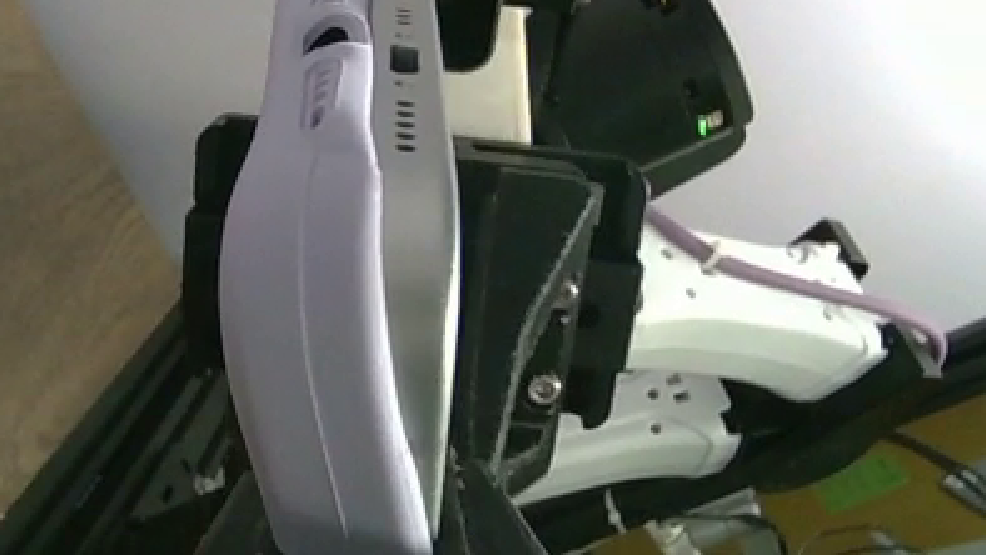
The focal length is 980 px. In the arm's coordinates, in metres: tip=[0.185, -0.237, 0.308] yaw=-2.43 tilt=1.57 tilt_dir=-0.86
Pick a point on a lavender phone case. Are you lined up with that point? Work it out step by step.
Lavender phone case: pixel (334, 383)
Going straight down, the gripper lands: below the image
Offset right in the image ≈ -0.021 m
Offset up in the image ≈ -0.009 m (measured parallel to the ground, though from here the point appears above the landing spot)
Image right, in the arm's axes = (cos(yaw), sin(yaw)) = (cos(-2.43), sin(-2.43)) = (-0.757, -0.653)
Image up, in the arm's axes = (-sin(yaw), cos(yaw)) = (0.653, -0.757)
Move = offset right * image right + offset up * image up = -0.021 * (-0.757, -0.653) + (-0.009) * (0.653, -0.757) = (0.010, 0.021) m
Goal = tip + move = (0.185, -0.237) + (0.010, 0.021) = (0.195, -0.216) m
Length of the move = sqrt(0.010^2 + 0.021^2) = 0.023 m
Lined up (within 0.02 m)? 0.023 >= 0.02, so no
